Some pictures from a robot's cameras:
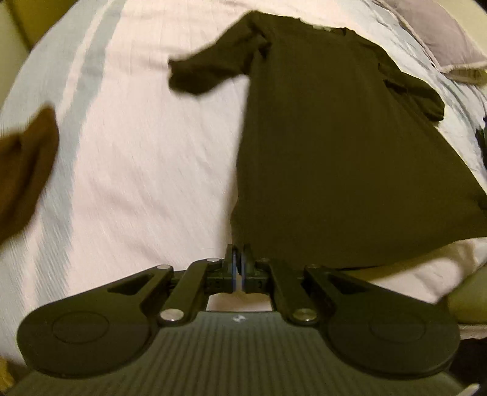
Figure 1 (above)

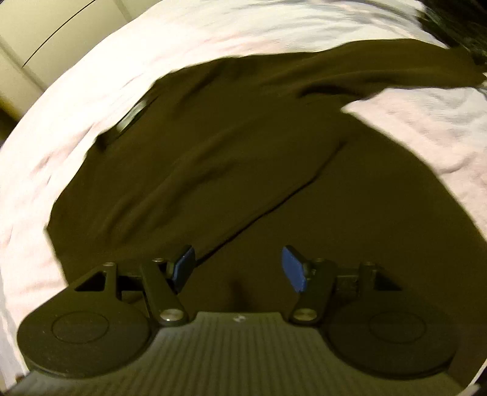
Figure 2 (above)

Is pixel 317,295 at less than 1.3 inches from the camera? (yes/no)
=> no
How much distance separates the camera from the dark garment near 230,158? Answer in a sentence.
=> The dark garment near 230,158 is at a depth of 10.0 inches.
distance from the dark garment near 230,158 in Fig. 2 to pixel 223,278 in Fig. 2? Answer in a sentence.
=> Going straight from the dark garment near 230,158 in Fig. 2 to pixel 223,278 in Fig. 2 covers 5.1 inches.
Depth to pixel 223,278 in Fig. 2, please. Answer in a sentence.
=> Along the camera's viewing axis, pixel 223,278 in Fig. 2 is 8.2 inches out.
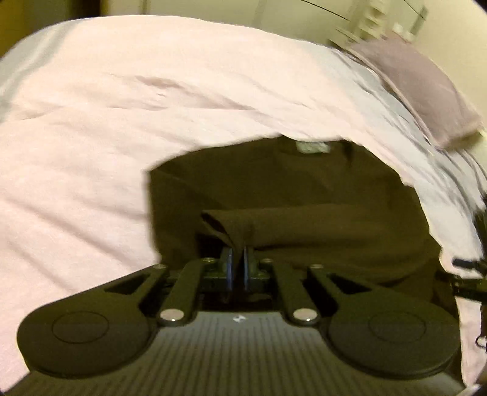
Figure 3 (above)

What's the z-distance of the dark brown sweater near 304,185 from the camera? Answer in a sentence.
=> The distance from the camera to the dark brown sweater near 304,185 is 11.4 inches.
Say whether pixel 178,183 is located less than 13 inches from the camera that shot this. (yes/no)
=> yes
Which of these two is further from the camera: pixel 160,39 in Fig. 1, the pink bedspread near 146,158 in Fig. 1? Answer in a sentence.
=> Of pixel 160,39 in Fig. 1 and the pink bedspread near 146,158 in Fig. 1, the more remote from the camera is pixel 160,39 in Fig. 1.
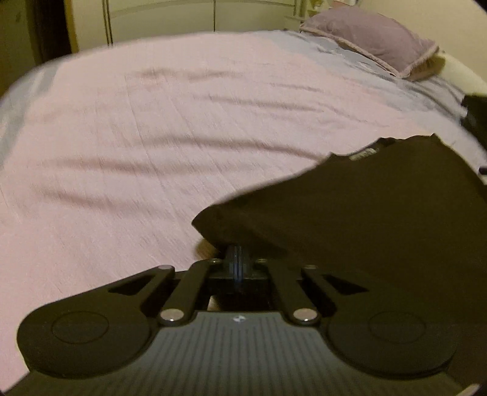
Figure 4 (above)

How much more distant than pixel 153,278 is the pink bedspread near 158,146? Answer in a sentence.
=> From the camera, the pink bedspread near 158,146 is more distant than pixel 153,278 by 8.1 inches.
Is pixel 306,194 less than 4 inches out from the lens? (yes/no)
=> no
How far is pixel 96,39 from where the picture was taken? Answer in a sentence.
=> By my estimate, pixel 96,39 is 48.1 inches from the camera.
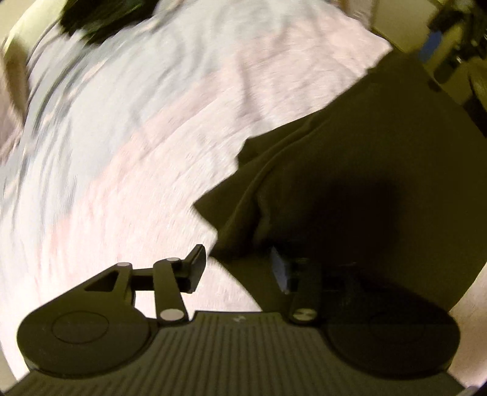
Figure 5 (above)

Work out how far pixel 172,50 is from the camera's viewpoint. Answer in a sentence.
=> In this image, the depth of pixel 172,50 is roughly 11.0 inches.
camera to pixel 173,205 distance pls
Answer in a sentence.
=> From the viewpoint of this photo, pixel 173,205 is 8.8 inches away.
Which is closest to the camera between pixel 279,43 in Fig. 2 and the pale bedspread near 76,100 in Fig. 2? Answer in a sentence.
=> Comparing pixel 279,43 in Fig. 2 and the pale bedspread near 76,100 in Fig. 2, the smaller distance from the camera belongs to pixel 279,43 in Fig. 2.
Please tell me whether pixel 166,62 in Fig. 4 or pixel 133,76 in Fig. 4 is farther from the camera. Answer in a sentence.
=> Between pixel 166,62 in Fig. 4 and pixel 133,76 in Fig. 4, the one lying at greater depth is pixel 166,62 in Fig. 4.
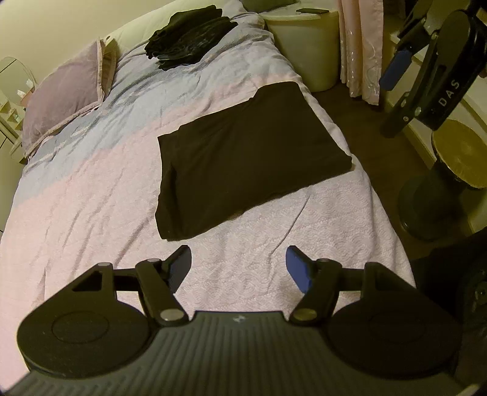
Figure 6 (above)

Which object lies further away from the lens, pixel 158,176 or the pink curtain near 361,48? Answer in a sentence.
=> Between pixel 158,176 and the pink curtain near 361,48, the object deeper in the scene is the pink curtain near 361,48.
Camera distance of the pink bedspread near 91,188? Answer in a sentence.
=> The distance between the lens and the pink bedspread near 91,188 is 19.4 inches.
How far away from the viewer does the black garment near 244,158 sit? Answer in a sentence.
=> The camera sees the black garment near 244,158 at a depth of 14.2 inches.
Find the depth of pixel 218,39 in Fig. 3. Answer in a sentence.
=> Along the camera's viewing axis, pixel 218,39 in Fig. 3 is 19.3 inches out.
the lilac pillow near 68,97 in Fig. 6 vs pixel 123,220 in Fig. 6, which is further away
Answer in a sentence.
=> Between the lilac pillow near 68,97 in Fig. 6 and pixel 123,220 in Fig. 6, the object deeper in the scene is the lilac pillow near 68,97 in Fig. 6.
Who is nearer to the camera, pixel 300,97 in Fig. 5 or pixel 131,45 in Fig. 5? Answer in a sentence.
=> For pixel 300,97 in Fig. 5 versus pixel 131,45 in Fig. 5, closer to the camera is pixel 300,97 in Fig. 5.
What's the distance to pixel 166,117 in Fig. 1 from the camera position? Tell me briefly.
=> Pixel 166,117 in Fig. 1 is at a depth of 11.5 inches.
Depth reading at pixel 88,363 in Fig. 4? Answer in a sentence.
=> The picture puts pixel 88,363 in Fig. 4 at a depth of 1.4 inches.
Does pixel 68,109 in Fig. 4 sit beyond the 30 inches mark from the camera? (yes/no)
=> no
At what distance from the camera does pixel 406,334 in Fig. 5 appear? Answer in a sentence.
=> By my estimate, pixel 406,334 in Fig. 5 is 1.7 inches from the camera.
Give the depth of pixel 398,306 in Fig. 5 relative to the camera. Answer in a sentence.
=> The camera sees pixel 398,306 in Fig. 5 at a depth of 2.2 inches.
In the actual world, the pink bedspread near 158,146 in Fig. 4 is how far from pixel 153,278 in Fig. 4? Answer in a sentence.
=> The segment joining the pink bedspread near 158,146 in Fig. 4 and pixel 153,278 in Fig. 4 has a length of 9.6 inches.
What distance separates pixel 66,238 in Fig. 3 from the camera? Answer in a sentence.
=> From the lens, pixel 66,238 in Fig. 3 is about 7.1 inches away.
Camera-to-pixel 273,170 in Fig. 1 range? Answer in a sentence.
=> The camera is separated from pixel 273,170 in Fig. 1 by 10.7 inches.
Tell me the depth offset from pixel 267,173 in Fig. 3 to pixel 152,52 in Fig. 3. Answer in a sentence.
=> Seen from the camera, pixel 152,52 in Fig. 3 lies further off than pixel 267,173 in Fig. 3 by about 4.2 inches.
